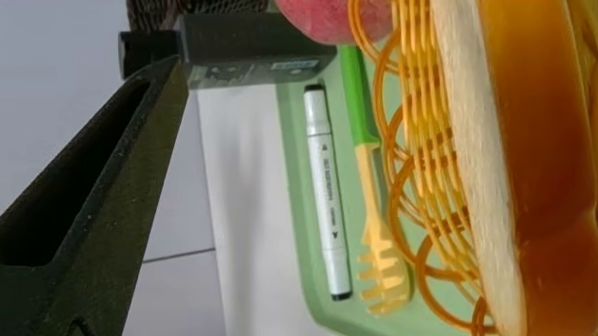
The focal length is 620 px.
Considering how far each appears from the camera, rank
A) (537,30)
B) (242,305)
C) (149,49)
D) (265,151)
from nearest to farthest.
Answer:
(537,30)
(149,49)
(265,151)
(242,305)

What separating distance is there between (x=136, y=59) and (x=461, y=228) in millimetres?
243

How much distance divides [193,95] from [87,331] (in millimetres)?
852

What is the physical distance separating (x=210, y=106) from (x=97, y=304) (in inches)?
29.85

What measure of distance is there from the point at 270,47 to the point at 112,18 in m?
0.58

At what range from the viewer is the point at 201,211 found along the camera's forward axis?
36.36 inches

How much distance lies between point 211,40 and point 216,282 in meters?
0.60

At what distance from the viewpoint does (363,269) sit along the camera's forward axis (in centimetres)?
41.0

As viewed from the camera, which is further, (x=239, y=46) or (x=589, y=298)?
(x=239, y=46)

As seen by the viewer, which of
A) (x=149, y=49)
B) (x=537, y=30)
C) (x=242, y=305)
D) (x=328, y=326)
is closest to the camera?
(x=537, y=30)

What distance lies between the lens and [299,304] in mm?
559

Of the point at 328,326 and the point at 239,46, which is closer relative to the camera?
the point at 239,46

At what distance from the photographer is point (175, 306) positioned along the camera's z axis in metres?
0.92

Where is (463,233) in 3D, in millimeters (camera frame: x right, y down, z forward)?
(59, 23, 218)

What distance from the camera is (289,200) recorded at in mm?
553

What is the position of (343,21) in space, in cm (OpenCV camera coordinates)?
(2.1, -7.0, 28.9)

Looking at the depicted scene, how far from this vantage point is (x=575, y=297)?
0.432 feet

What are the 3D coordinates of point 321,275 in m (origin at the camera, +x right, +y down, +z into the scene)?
(0.019, 0.082, 0.487)

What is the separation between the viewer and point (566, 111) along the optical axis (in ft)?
0.41

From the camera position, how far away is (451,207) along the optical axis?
222 millimetres

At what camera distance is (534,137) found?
0.412 feet

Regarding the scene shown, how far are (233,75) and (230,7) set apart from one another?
0.304 feet
